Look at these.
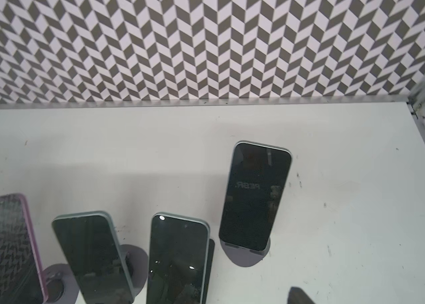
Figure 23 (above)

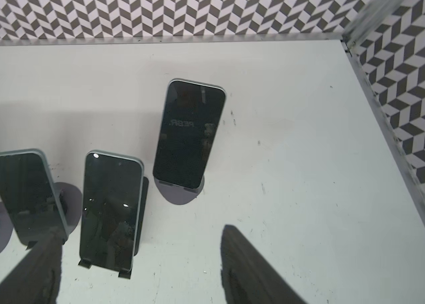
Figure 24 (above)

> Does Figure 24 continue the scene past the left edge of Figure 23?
No
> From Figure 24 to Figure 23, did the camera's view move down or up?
Up
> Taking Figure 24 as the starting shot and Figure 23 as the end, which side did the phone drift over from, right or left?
Left
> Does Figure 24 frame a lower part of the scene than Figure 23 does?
Yes
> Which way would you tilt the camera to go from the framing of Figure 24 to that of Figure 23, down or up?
Up
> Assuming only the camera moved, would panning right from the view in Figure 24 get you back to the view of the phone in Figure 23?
No
